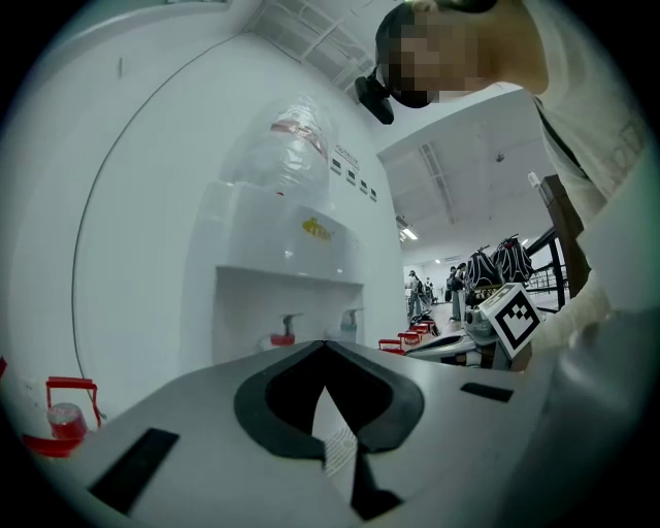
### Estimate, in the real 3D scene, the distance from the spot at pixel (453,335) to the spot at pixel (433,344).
Straight line: 3.7 cm.

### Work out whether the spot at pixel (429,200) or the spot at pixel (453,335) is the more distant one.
The spot at pixel (429,200) is further away.

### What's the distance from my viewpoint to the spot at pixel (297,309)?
It's about 21.8 cm away.

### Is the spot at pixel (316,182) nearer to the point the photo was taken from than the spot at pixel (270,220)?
No.

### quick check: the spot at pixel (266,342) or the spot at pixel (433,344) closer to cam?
Should be the spot at pixel (266,342).

